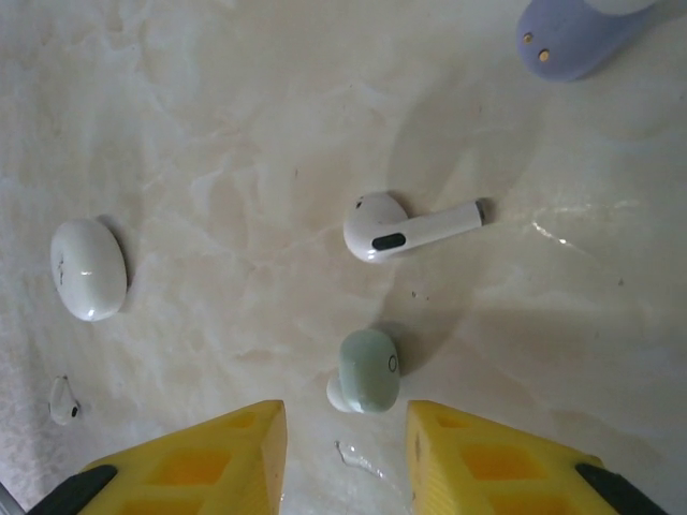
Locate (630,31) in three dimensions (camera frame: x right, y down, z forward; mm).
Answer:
(44, -35, 64)

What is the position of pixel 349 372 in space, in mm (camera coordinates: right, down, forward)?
(1, 27, 105)

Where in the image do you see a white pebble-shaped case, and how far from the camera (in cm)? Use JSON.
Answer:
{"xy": [87, 268], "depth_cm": 18.5}

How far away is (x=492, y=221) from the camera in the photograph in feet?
0.296

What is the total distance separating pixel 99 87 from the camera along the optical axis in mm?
187

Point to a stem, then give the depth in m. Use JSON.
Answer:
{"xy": [407, 225], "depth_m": 0.090}

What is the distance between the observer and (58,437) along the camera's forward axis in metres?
0.328

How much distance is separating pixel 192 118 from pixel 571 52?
0.404 ft

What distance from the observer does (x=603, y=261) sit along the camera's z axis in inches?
3.09

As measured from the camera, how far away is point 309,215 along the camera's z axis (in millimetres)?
122

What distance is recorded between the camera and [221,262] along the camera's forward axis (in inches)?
6.02

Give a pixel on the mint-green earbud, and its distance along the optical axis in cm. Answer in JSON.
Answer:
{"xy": [365, 370], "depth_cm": 10.3}

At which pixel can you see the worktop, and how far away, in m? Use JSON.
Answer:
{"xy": [215, 129], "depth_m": 0.142}

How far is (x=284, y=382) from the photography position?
0.468ft

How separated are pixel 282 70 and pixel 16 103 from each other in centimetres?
23.1

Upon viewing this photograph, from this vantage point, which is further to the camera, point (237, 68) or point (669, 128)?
point (237, 68)

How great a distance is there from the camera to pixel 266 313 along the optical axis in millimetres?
142

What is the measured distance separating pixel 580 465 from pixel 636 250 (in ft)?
0.127

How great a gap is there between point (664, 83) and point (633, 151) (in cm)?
1.1

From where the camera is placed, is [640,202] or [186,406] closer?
[640,202]

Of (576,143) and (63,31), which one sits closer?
(576,143)
